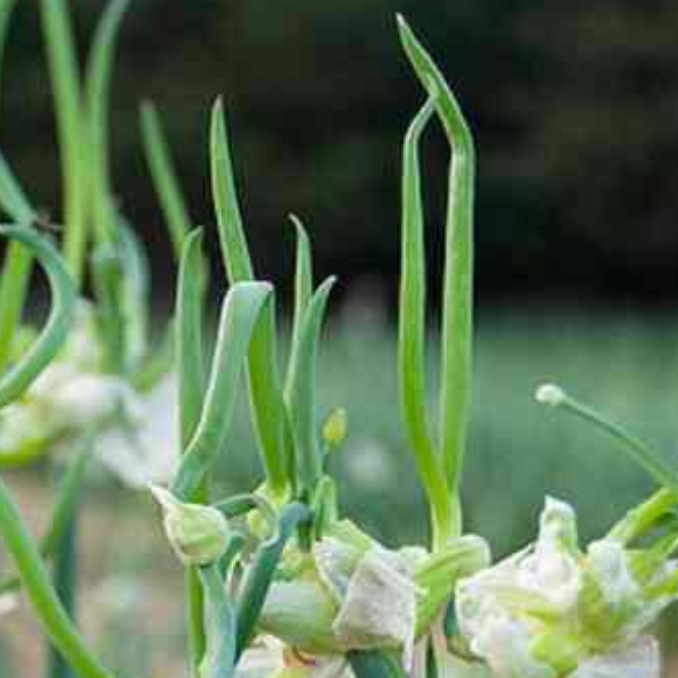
Q1. How distant is the blue-green stem at (33, 556) from the sprouting green shoot at (451, 259)?
A1. 0.102 m

Q2. Give me a length estimate for the sprouting green shoot at (451, 259).
A2. 0.093 m

Q3. what is distance of the sprouting green shoot at (451, 259) to the camera
A3. 0.604 m

Q4. Checking: how far is the blue-green stem at (33, 556) from my camera right now?
A4. 0.620 m

